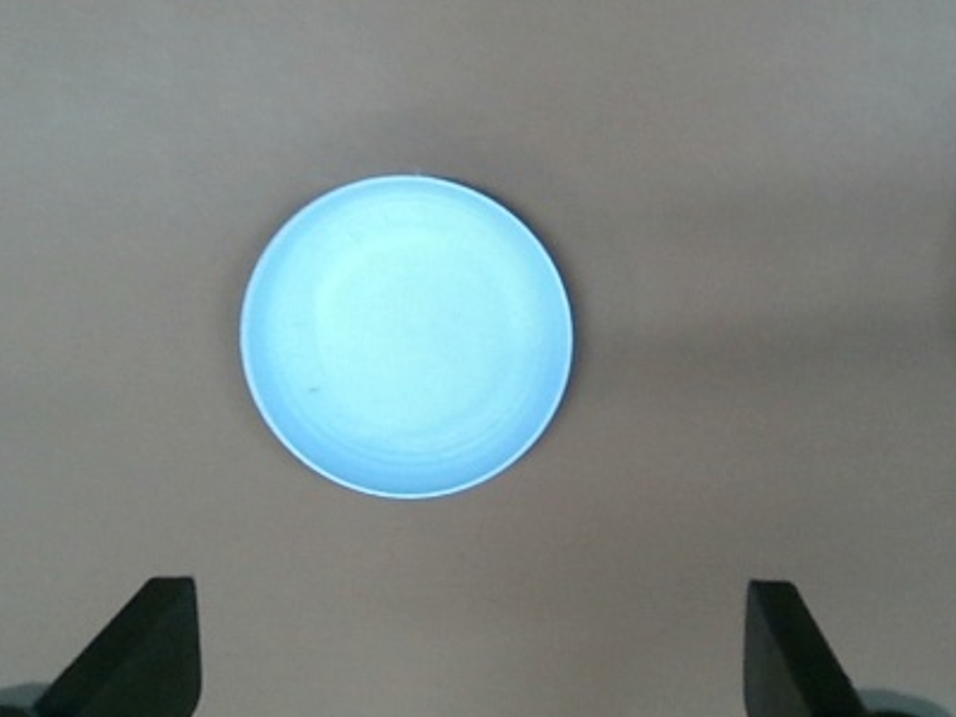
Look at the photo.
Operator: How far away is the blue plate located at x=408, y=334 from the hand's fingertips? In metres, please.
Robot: about 0.416 metres
